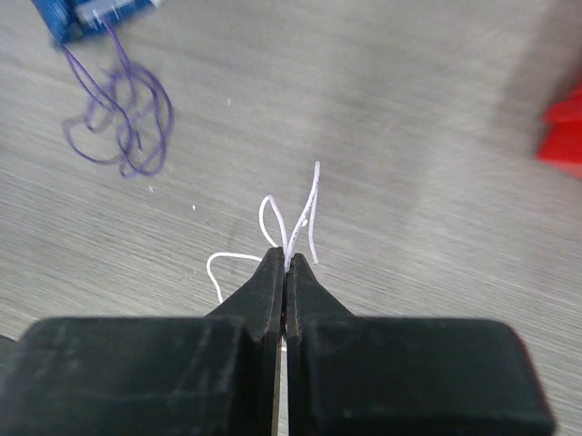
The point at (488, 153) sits 22cm from the camera.
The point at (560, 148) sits 19cm from the camera.
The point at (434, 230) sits 23cm from the camera.
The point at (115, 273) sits 28cm from the camera.
